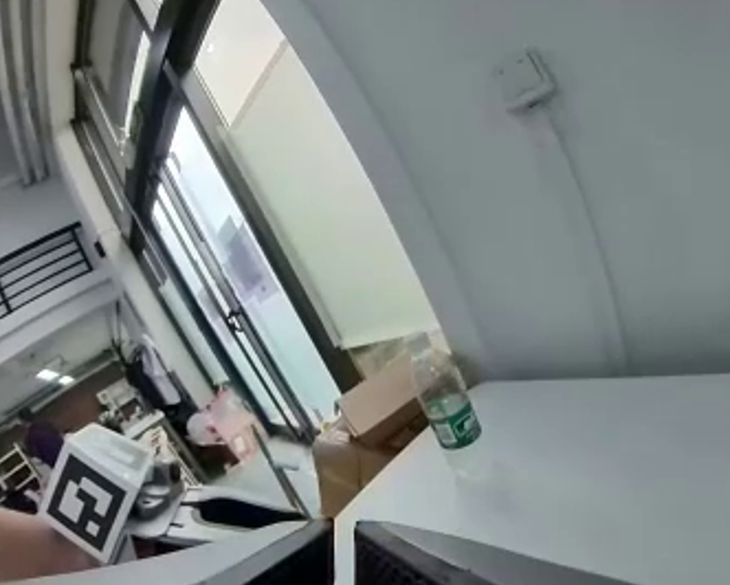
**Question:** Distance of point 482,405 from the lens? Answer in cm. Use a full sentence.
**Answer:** Point 482,405 appears at a camera distance of 58.6 centimeters.

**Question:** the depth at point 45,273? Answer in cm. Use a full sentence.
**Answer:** Measured from the camera, point 45,273 is 310.9 centimeters away.

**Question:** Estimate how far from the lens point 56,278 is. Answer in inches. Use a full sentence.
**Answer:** The z-distance from the camera to point 56,278 is 125.4 inches.

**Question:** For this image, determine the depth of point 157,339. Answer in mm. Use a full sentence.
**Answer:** From the lens, point 157,339 is about 3044 millimeters away.

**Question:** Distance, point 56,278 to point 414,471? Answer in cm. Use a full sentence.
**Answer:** Point 56,278 and point 414,471 sit about 473.2 centimeters from each other.

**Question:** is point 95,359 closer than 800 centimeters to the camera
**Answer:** yes

